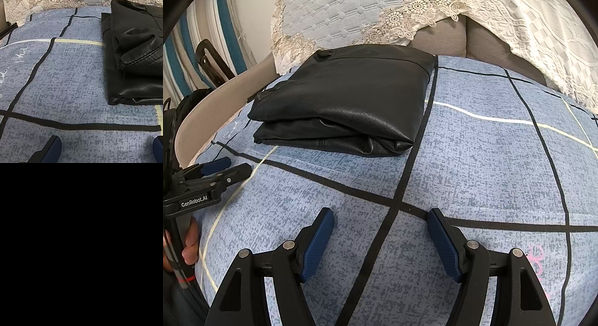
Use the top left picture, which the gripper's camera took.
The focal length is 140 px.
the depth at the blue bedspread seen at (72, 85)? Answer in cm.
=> 16.4 centimetres
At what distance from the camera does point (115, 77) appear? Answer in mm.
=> 146 millimetres
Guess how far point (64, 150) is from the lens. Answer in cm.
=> 10.4 centimetres
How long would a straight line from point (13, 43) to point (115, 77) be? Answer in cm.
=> 22.4 centimetres
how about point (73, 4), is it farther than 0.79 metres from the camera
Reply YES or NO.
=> NO
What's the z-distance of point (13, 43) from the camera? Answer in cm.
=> 25.8 centimetres
